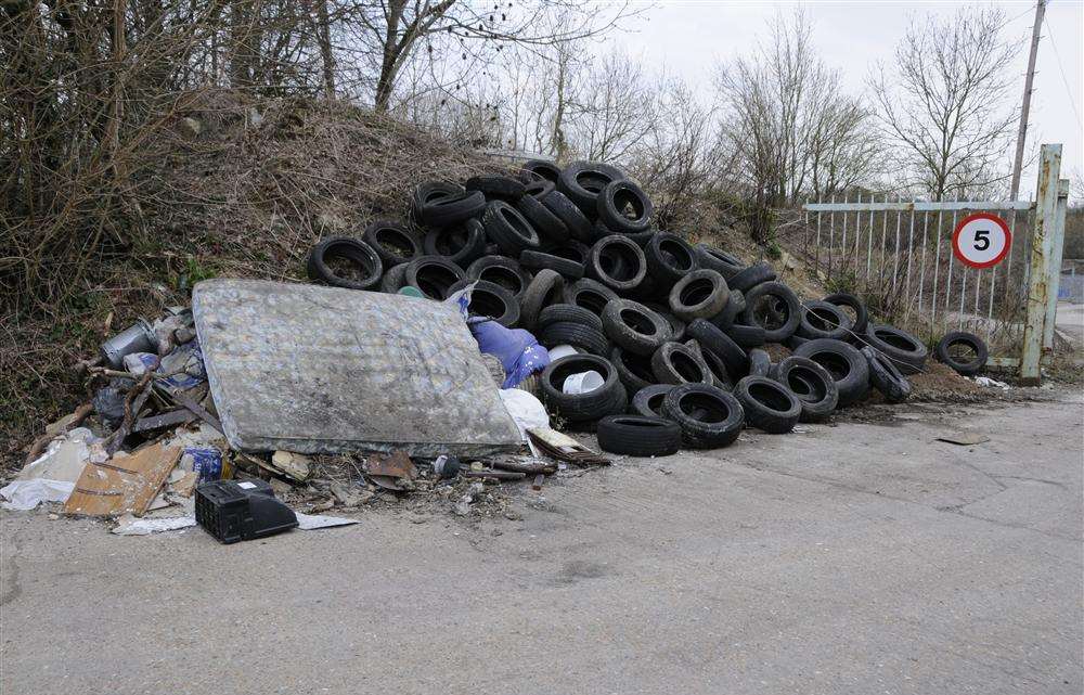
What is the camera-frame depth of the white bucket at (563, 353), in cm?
872.7
